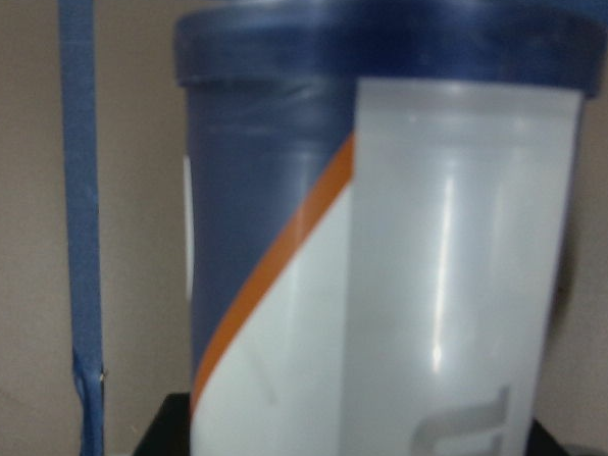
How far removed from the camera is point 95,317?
15.2 cm

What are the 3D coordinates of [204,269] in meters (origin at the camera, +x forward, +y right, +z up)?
(0.110, -0.023, -0.010)

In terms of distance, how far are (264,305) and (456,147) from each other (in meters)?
0.05

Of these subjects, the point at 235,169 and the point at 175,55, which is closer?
the point at 235,169

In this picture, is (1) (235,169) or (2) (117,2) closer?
(1) (235,169)

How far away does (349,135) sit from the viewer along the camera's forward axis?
0.09m

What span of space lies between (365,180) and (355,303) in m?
0.03

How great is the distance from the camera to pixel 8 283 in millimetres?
151

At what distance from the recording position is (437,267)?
0.335 ft

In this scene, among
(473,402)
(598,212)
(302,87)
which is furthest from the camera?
(598,212)

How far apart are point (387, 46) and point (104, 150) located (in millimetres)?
90

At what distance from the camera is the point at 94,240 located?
14.6cm

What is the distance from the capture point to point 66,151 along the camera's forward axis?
0.462ft

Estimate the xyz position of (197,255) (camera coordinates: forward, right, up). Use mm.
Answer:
(114, -26, -7)

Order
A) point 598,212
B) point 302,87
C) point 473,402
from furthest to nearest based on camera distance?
1. point 598,212
2. point 473,402
3. point 302,87

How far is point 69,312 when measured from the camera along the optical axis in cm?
15.2

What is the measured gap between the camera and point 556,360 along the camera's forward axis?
14.6cm

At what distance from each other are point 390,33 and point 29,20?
4.17 inches

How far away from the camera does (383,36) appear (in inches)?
3.60

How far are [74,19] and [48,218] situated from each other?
59mm

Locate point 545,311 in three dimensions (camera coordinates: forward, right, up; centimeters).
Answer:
(13.9, 7.1, -2.5)

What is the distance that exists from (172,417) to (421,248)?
0.265 ft

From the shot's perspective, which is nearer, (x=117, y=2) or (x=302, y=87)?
(x=302, y=87)
